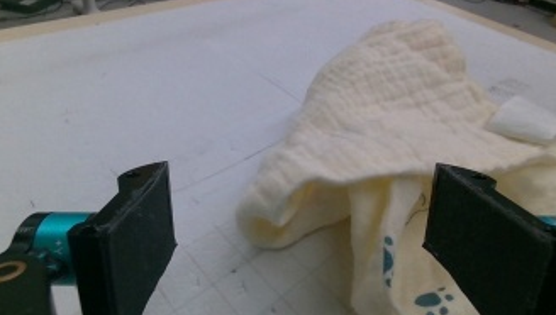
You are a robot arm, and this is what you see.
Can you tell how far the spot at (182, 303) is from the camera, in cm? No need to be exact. 15
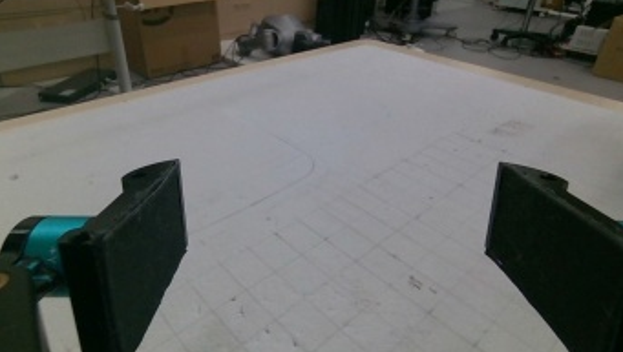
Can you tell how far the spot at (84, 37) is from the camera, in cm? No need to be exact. 168
